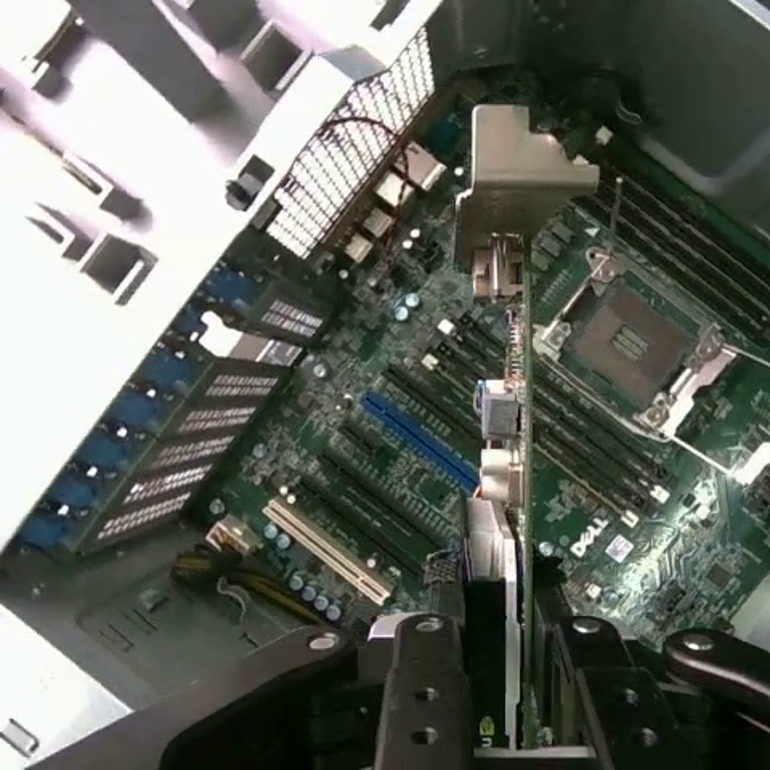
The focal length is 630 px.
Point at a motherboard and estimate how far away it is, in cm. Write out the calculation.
Location: (701, 417)
Edge pixels: (331, 269), (756, 585)
Size in the image = √((756 − 331)² + (585 − 269)²) = 530 px
Actual size ≈ 30.0 cm
Distance = focal length × actual size ÷ size in the image = 630 × 30.0 ÷ 530 = 35.7 cm
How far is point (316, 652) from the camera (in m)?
0.097
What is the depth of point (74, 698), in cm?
22.4
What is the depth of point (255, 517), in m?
0.367
